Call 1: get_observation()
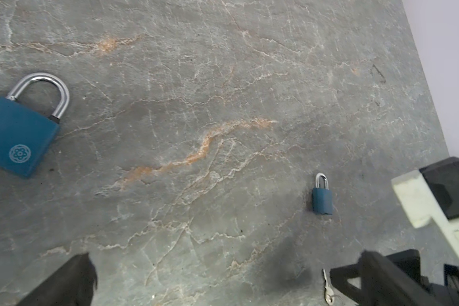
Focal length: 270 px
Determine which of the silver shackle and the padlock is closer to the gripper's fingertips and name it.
padlock
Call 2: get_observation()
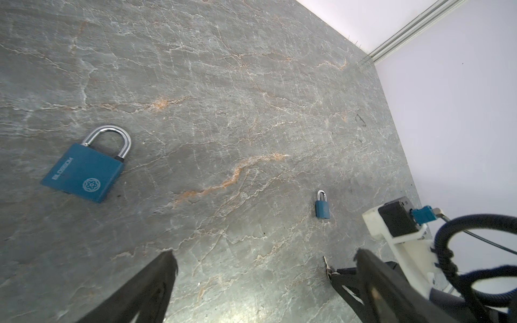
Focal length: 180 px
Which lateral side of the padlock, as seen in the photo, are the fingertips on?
right
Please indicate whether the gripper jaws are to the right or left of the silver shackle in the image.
right
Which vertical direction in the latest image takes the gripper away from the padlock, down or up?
down
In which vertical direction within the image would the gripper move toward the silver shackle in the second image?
up
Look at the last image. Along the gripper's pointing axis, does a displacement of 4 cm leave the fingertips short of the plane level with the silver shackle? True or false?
True.
